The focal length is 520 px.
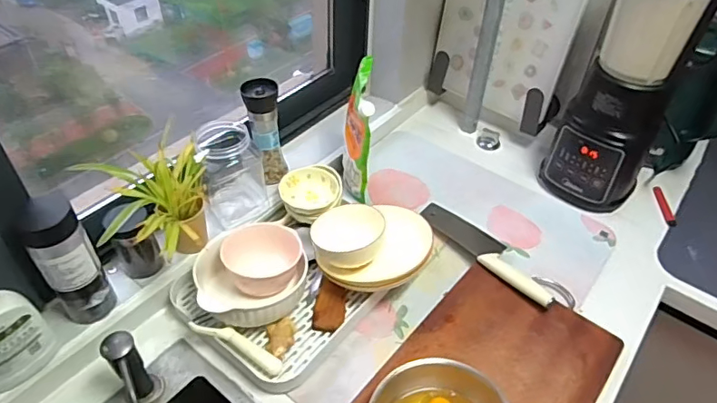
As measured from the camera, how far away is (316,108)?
115.6cm

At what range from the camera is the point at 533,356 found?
2.370 feet

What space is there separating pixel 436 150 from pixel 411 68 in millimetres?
183

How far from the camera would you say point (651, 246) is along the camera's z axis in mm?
909

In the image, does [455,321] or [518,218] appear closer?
[455,321]

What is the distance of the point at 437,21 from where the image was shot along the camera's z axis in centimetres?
109.4

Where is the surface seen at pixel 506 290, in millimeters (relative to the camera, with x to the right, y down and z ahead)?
(226, 136, 792)

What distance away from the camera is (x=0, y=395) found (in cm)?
64.9

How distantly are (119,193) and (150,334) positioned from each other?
216 mm

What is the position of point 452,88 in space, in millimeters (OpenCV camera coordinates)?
(209, -251, 1155)

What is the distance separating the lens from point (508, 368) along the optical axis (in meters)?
0.708

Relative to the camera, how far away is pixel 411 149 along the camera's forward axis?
3.604 feet

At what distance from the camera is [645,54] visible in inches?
30.55

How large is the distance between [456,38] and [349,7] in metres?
0.231

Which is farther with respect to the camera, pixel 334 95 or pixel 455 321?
pixel 334 95

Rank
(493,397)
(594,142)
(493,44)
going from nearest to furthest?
(493,397)
(594,142)
(493,44)

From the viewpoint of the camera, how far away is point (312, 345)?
73.3 centimetres

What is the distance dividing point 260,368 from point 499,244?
437mm

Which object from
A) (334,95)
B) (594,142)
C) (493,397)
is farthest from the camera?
(334,95)

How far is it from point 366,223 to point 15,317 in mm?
459

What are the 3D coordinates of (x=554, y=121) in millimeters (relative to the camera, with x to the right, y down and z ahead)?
(404, -166, 1072)

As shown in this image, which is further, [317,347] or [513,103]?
[513,103]

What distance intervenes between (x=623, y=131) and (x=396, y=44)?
45.5cm
